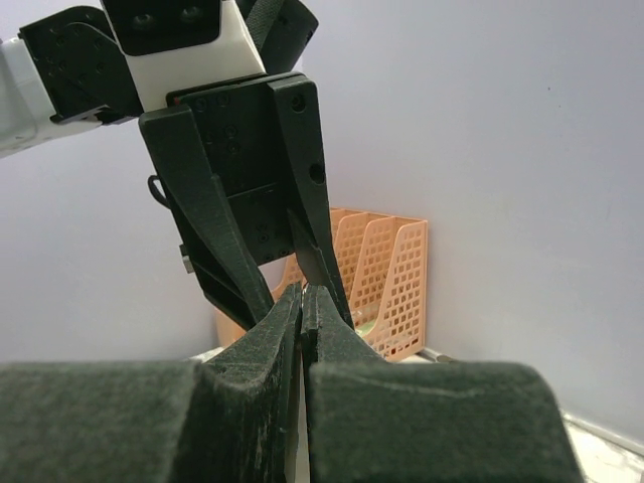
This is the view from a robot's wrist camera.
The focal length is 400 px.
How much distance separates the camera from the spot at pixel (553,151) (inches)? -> 22.9
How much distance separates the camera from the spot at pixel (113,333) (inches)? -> 30.3
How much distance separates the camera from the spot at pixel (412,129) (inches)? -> 30.5
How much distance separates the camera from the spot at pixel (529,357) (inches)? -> 26.3
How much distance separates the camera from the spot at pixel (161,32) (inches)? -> 6.3
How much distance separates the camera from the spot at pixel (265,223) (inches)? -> 8.6
